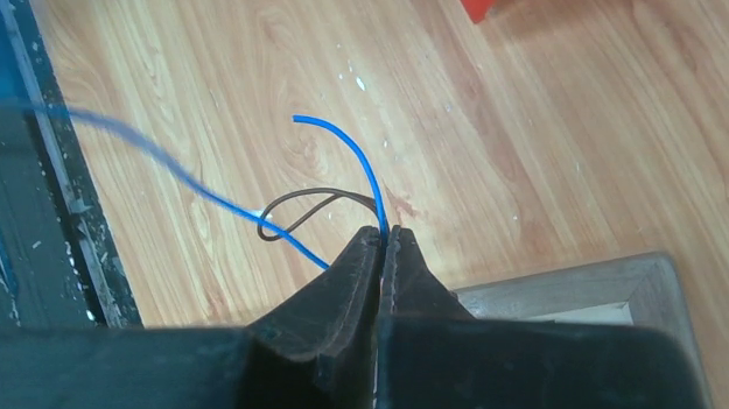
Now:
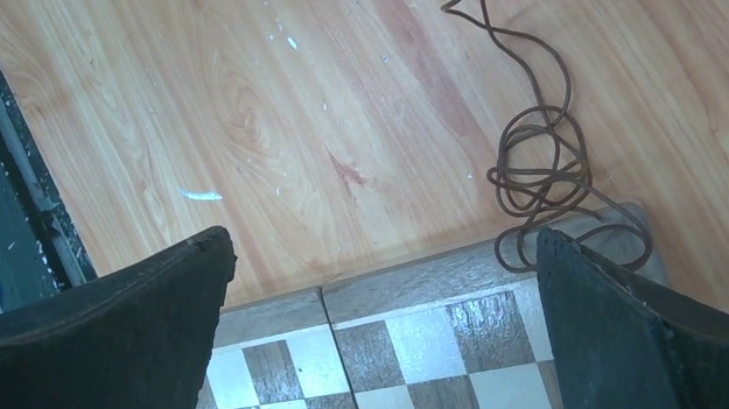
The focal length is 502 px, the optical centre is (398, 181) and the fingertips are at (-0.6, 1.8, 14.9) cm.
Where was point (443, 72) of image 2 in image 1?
[500, 126]
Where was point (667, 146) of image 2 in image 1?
[690, 207]
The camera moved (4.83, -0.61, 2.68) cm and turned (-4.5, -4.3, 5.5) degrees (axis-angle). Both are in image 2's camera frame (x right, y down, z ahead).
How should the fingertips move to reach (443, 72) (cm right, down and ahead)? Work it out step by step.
Match in image 1: (500, 126)
Lens distortion: small
Corrected for the turn = (500, 126) rotated by (4.5, 4.3, -5.5) degrees = (534, 73)
Parallax in x = 534 − 443 = 91 px
Pixels from centre = 534 − 398 = 136 px
Depth = (focal length × move right − pixels from centre × move ahead) ÷ parallax = (502 × 4.83 − 136 × 2.68) ÷ 91 = (2424.66 − 364.48) ÷ 91 = 2060.18 ÷ 91 = 22.6 cm
Right of the camera = (x − centre x) × depth ÷ focal length = (443 − 398) × 22.6 ÷ 502 = 2.0 cm
Down from the camera = (y − centre y) × depth ÷ focal length = (72 − 181) × 22.6 ÷ 502 = -4.9 cm
From the fingertips = (right, down, depth) − fingertips = (2.0, -4.9, 22.6) − (-0.6, 1.8, 14.9) = (2.6, -6.7, 7.7) cm
If I closed now, would that point be between the fingertips? no
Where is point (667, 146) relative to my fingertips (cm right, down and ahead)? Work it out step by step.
Match in image 1: (690, 207)
Lens distortion: small
Corrected for the turn = (690, 207) rotated by (4.5, 4.3, -5.5) degrees = (742, 137)
Parallax in x = 742 − 667 = 75 px
Pixels from centre = 742 − 398 = 344 px
Depth = (focal length × move right − pixels from centre × move ahead) ÷ parallax = (502 × 4.83 − 344 × 2.68) ÷ 75 = (2424.66 − 921.92) ÷ 75 = 1502.74 ÷ 75 = 20.0 cm
Right of the camera = (x − centre x) × depth ÷ focal length = (667 − 398) × 20.0 ÷ 502 = 10.7 cm
Down from the camera = (y − centre y) × depth ÷ focal length = (146 − 181) × 20.0 ÷ 502 = -1.4 cm
From the fingertips = (right, down, depth) − fingertips = (10.7, -1.4, 20.0) − (-0.6, 1.8, 14.9) = (11.3, -3.2, 5.1) cm
If I closed now, would that point be between the fingertips? no
